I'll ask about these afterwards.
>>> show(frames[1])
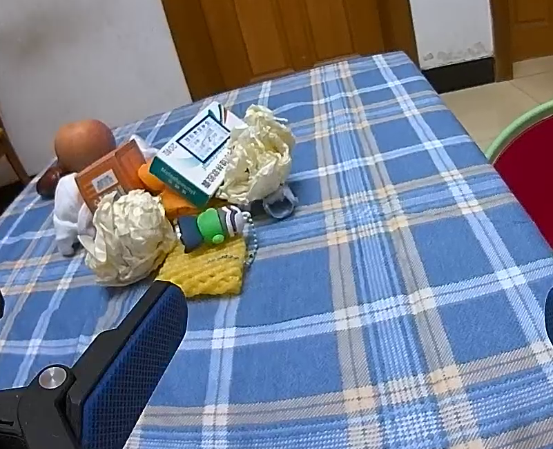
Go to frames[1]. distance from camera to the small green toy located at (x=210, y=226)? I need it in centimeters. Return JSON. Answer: {"value_cm": 26.5}
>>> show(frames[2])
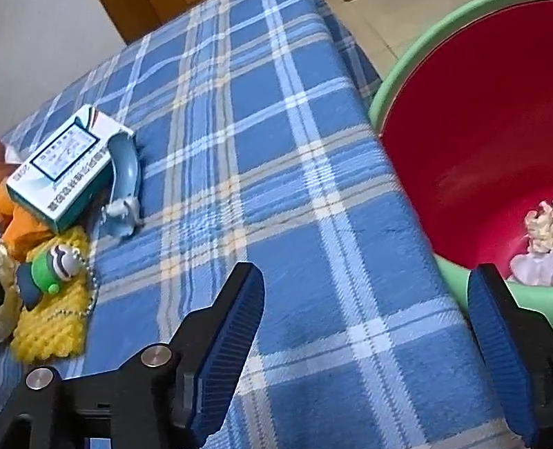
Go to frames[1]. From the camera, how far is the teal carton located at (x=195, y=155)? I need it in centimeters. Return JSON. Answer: {"value_cm": 29.7}
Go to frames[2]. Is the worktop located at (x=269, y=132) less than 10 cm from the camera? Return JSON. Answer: {"value": false}
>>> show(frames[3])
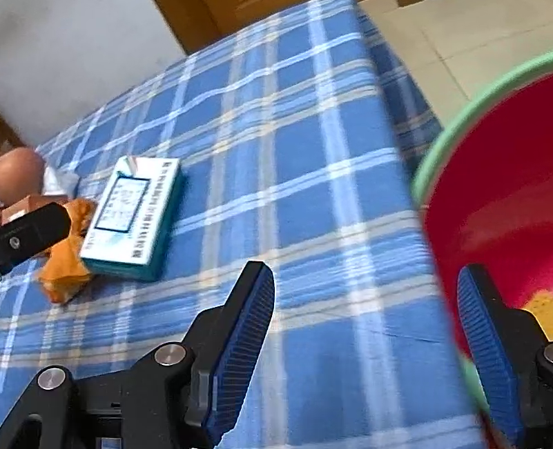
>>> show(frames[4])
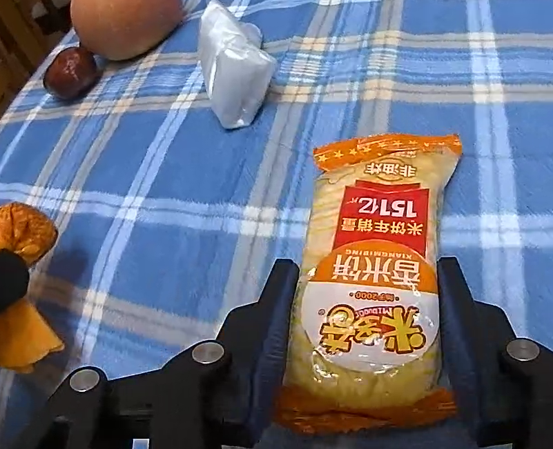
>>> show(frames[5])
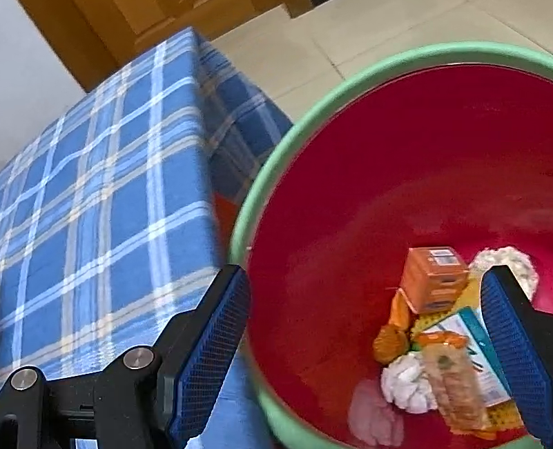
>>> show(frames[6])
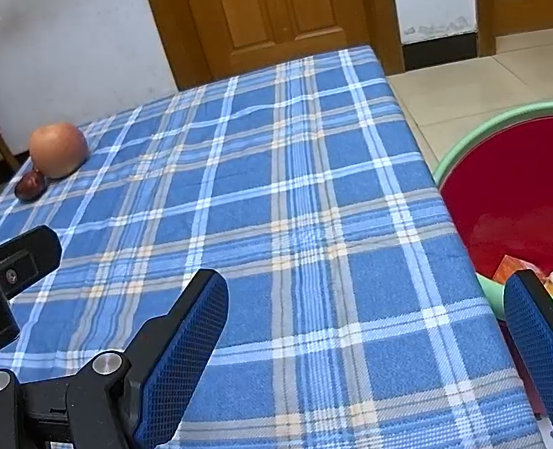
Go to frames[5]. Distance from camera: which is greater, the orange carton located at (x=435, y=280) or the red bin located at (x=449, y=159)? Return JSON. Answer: {"value": "orange carton"}
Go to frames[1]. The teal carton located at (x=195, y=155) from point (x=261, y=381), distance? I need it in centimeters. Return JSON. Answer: {"value_cm": 16.6}
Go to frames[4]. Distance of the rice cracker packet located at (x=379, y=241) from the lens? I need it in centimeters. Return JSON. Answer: {"value_cm": 10.6}
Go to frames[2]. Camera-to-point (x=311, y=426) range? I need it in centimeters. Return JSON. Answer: {"value_cm": 13.2}
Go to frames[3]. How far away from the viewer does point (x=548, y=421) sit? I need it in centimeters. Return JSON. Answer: {"value_cm": 5.9}
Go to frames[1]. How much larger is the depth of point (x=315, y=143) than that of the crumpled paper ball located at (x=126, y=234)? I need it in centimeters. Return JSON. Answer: {"value_cm": 11.7}
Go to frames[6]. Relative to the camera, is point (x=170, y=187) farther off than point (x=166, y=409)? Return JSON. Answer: {"value": true}
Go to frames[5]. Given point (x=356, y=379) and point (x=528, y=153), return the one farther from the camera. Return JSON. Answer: {"value": "point (x=356, y=379)"}
